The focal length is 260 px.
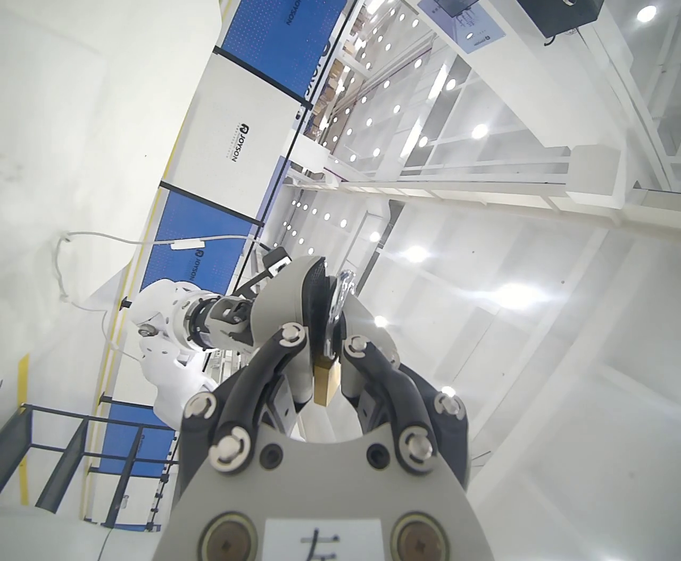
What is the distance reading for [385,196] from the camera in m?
9.58

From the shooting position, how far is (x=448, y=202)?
23.509 ft

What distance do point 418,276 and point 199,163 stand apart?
6.45m

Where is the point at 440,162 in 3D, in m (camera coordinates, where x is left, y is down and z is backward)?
(-3.205, -3.453, -7.267)

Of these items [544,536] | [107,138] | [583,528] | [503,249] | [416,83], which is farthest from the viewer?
[416,83]

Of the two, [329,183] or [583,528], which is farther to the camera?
[329,183]

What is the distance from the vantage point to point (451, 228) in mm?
6952

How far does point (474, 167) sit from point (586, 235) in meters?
2.99

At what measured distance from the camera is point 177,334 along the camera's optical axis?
1.018 feet

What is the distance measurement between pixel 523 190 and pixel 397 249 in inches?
159.91

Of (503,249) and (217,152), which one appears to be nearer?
(217,152)

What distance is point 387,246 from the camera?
894.1 cm

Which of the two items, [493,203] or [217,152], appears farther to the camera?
[493,203]

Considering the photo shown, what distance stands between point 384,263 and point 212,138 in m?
7.03

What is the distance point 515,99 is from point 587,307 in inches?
145.49

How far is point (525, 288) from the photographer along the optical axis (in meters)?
5.15

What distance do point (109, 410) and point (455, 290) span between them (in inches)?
284.97

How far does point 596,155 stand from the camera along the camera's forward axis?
114.51 inches

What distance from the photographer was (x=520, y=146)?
5.50 m

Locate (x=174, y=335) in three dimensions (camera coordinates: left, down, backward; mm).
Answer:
(196, 68, -313)

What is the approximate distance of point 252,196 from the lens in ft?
9.60

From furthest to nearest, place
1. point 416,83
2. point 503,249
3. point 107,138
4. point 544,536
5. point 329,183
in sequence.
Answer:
1. point 329,183
2. point 416,83
3. point 503,249
4. point 544,536
5. point 107,138

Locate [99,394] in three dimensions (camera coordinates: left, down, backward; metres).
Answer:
(3.344, 1.654, -3.468)
